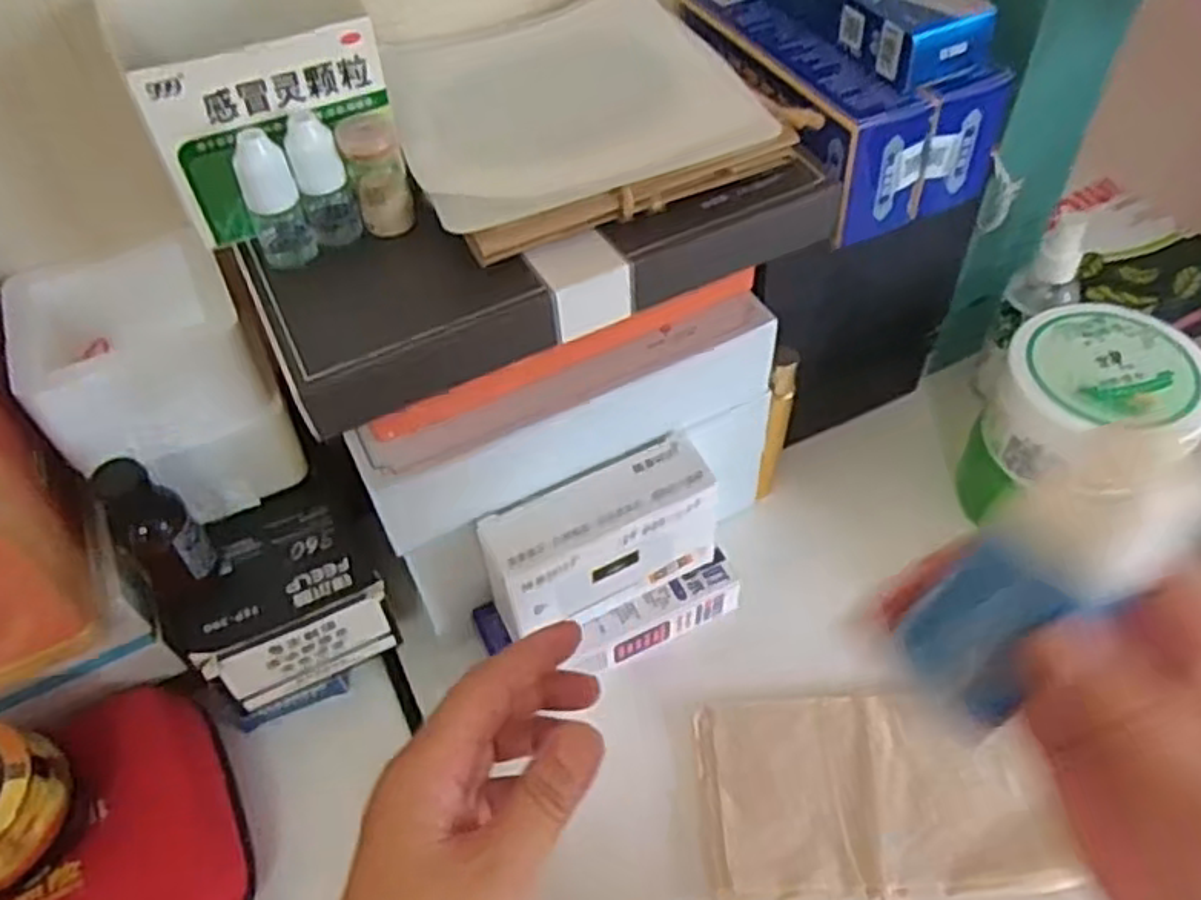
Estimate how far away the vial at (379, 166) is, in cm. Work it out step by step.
Edge pixels: (357, 114), (398, 236)
Physical span ~ 5.0 cm
Apparent span = sqrt((398 - 357)**2 + (236 - 114)**2) = 129 px
Focal length ~ 890 px
Depth = focal length * physical span / apparent span = 890 * 5.0 / 129 = 34.5 cm
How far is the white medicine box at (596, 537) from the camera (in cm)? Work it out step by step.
Edge pixels: (490, 589), (716, 487)
Physical span ~ 12.1 cm
Apparent span = sqrt((716 - 490)**2 + (589 - 487)**2) = 248 px
Depth = focal length * physical span / apparent span = 890 * 12.1 / 248 = 43.4 cm
